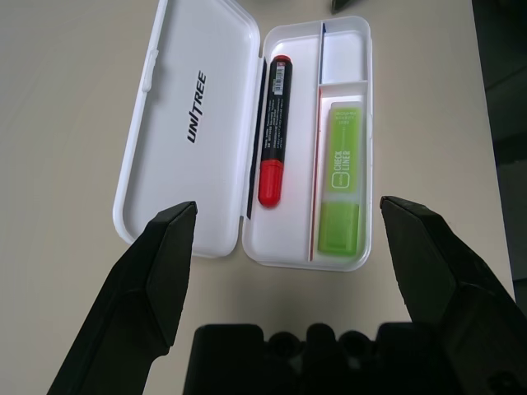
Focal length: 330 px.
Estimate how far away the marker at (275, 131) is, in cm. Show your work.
True size ≈ 1.7 cm
Edge pixels: (263, 130), (285, 132)
Apparent size = √((285 - 263)² + (132 - 130)²) = 22 px
Depth = focal length × true size / apparent size = 330 × 1.7 / 22 = 25.5 cm
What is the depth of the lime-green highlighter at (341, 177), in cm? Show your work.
True size ≈ 2.4 cm
Edge pixels: (325, 177), (360, 179)
Apparent size = √((360 - 325)² + (179 - 177)²) = 35 px
Depth = focal length × true size / apparent size = 330 × 2.4 / 35 = 22.6 cm
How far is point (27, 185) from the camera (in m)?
0.302
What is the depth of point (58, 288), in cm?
26.2
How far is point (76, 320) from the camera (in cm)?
25.0
